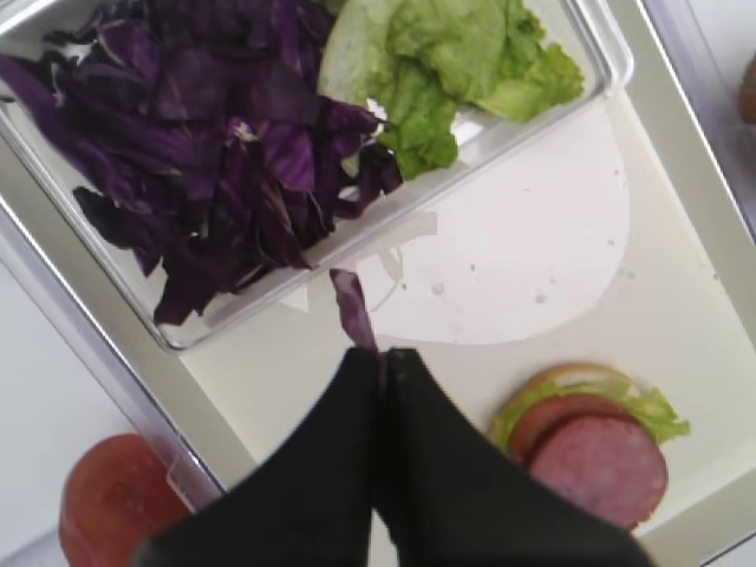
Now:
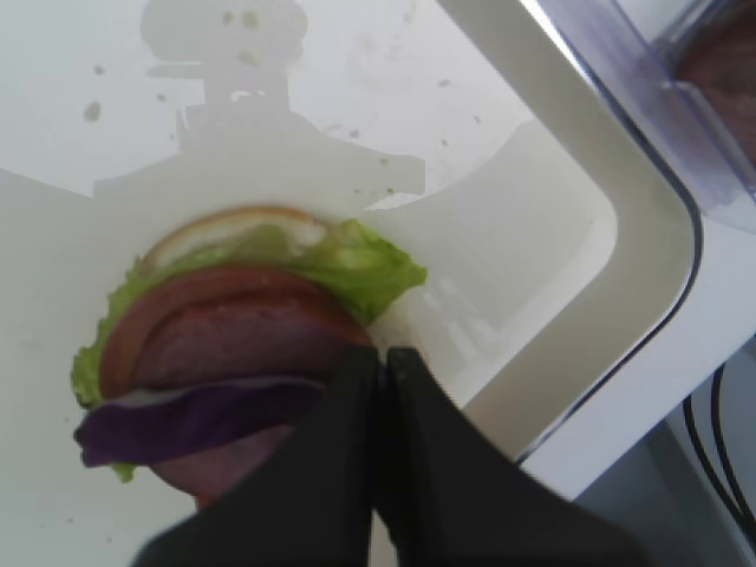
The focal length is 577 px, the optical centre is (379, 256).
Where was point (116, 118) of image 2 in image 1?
[551, 305]
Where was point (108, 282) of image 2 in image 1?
[510, 385]
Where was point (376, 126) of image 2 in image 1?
[671, 341]
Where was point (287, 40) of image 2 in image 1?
[644, 289]
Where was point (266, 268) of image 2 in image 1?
[616, 403]
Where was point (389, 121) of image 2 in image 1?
[679, 339]
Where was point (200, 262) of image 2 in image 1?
[583, 391]
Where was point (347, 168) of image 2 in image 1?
[650, 358]
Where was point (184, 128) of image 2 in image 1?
[580, 318]
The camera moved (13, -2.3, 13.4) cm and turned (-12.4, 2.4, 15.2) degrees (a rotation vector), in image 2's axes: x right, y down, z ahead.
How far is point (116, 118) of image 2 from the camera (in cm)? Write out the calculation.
Match in image 1: (551, 305)
Lens distortion: small
Corrected for the turn = (551, 305) rotated by (12.4, -2.4, -15.2) degrees = (518, 137)
Shift in x = 518 - 116 = 402 px
Pixels from centre = 518 - 379 = 139 px
Depth = (focal length · move right - pixels from centre · move ahead) / shift = (577 · 13 - 139 · 13.4) / 402 = (7501 - 1862.6) / 402 = 5638.4 / 402 = 14.0 cm
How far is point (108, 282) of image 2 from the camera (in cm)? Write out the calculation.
Match in image 1: (510, 385)
Lens distortion: small
Corrected for the turn = (510, 385) rotated by (12.4, -2.4, -15.2) degrees = (495, 224)
Shift in x = 495 - 108 = 387 px
Pixels from centre = 495 - 379 = 116 px
Depth = (focal length · move right - pixels from centre · move ahead) / shift = (577 · 13 - 116 · 13.4) / 387 = (7501 - 1554.4) / 387 = 5946.6 / 387 = 15.4 cm
